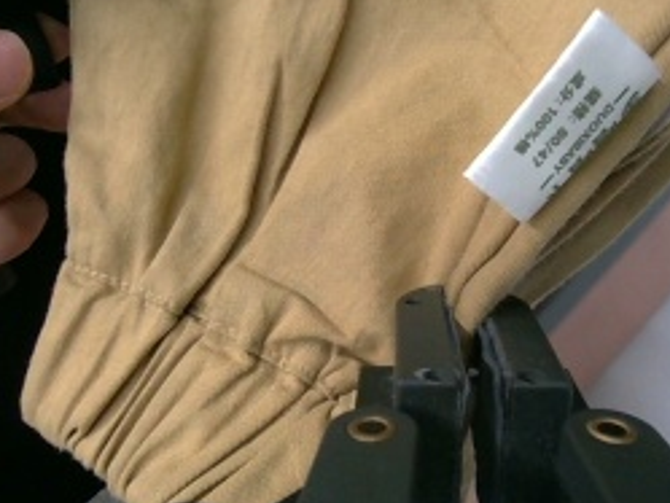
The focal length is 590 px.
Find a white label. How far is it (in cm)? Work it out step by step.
Pixel: (561, 114)
Edge pixels: (499, 202), (630, 39)
Span in pixels = sqrt((630 - 499)^2 + (202 - 39)^2) = 209 px
True span: about 2.9 cm
Distance from the camera = focal length * true span / span in pixels = 590 * 2.9 / 209 = 8.2 cm
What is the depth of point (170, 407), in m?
0.119
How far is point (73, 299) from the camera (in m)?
0.127
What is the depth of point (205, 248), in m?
0.118
